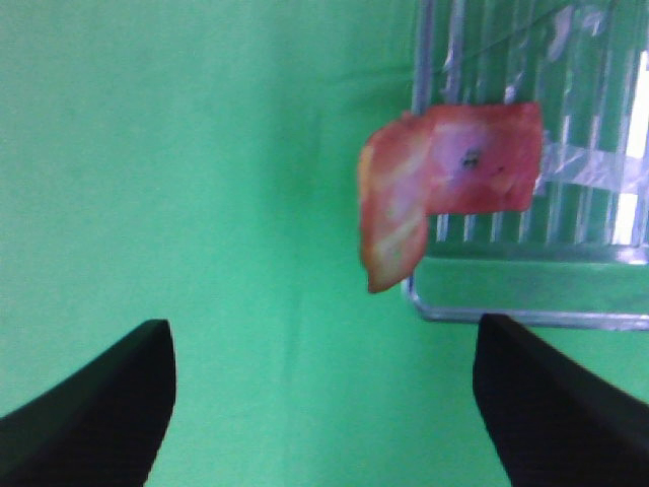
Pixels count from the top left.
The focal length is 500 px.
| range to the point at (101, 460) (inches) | 3.3 |
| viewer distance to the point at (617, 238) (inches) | 8.1 |
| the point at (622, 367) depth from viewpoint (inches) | 8.7 |
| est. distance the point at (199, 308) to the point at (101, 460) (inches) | 6.0 |
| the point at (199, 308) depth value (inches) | 9.2 |
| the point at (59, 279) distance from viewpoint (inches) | 9.4 |
